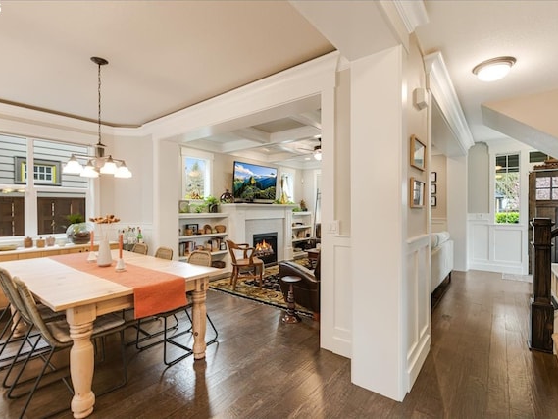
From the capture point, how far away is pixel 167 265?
2.76m

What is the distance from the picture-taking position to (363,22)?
5.50ft

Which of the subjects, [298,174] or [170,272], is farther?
[298,174]

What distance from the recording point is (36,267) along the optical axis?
2.66 m

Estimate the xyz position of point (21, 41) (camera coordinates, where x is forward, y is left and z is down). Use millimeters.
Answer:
(2324, 2166, -1406)

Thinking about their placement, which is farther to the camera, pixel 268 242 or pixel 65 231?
pixel 268 242

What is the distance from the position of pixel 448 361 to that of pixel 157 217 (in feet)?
13.3

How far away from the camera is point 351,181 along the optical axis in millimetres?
2127

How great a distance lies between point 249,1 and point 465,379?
3145 millimetres

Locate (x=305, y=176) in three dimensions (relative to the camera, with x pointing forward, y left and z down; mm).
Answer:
(8461, -768, -981)

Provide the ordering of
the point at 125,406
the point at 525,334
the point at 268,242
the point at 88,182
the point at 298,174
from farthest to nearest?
the point at 298,174
the point at 268,242
the point at 88,182
the point at 525,334
the point at 125,406

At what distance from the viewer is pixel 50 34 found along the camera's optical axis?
88.3 inches

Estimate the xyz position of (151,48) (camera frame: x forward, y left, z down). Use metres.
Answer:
(2.48, 1.12, -1.41)

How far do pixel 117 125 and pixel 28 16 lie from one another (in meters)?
2.78

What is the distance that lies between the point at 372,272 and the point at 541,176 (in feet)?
18.0

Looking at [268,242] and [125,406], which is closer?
[125,406]

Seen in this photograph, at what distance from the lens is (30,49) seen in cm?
244

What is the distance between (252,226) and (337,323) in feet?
12.2

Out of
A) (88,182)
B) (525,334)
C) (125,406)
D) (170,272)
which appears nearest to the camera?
(125,406)

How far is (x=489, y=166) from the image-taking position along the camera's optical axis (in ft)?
19.6

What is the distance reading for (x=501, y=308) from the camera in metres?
3.77

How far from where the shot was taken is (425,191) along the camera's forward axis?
2595 millimetres

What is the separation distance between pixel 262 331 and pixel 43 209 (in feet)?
12.0
